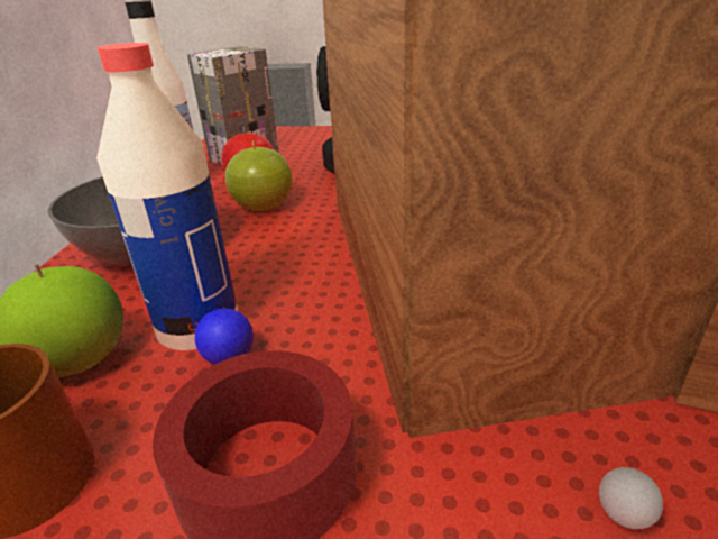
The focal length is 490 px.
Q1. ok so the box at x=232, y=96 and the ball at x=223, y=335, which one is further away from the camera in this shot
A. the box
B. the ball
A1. A

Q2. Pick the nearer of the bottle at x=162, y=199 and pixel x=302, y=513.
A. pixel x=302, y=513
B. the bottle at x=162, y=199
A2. A

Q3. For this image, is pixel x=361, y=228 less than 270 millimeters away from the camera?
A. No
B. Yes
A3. A

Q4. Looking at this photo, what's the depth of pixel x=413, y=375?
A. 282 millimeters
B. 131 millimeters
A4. A

